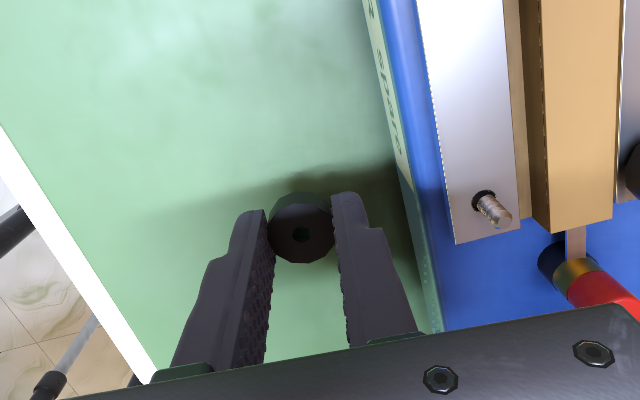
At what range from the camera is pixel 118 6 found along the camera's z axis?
0.496 feet

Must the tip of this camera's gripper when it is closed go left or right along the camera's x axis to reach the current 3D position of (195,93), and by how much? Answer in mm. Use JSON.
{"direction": "left", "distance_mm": 45}

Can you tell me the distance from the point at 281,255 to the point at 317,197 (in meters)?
0.025

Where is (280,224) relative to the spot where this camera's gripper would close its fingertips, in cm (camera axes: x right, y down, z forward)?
(-0.7, -0.1, -1.2)

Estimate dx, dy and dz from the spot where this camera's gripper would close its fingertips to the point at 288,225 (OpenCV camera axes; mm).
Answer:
(-4, 0, -11)

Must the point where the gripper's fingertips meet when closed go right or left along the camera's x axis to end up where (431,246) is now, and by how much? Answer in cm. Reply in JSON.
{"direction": "right", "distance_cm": 4.6}

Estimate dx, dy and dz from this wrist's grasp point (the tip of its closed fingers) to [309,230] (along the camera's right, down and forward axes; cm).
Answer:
(0.3, 0.2, -0.3)

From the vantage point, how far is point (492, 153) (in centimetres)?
12.1

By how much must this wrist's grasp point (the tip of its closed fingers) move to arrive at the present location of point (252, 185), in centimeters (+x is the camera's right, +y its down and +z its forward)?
(-2.4, -1.6, 3.2)

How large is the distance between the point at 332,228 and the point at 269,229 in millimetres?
22

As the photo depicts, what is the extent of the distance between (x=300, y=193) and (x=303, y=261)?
0.082 feet

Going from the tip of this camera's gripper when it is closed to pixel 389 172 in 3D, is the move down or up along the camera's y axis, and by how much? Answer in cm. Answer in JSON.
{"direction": "up", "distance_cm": 2.2}

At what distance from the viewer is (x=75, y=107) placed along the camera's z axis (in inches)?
6.56

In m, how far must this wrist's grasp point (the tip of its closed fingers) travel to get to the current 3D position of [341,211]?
0.024

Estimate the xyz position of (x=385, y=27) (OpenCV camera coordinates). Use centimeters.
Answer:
(1.8, -4.9, 11.4)

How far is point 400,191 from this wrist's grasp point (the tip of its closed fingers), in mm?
58

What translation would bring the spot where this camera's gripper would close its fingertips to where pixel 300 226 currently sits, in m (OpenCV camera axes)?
(-0.001, 0.001, 0.002)

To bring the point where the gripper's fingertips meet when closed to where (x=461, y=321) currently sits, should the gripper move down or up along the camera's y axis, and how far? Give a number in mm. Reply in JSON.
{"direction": "down", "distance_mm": 38}

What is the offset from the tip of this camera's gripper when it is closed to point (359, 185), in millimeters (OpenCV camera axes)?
(25, -16, 34)

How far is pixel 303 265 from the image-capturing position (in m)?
0.204
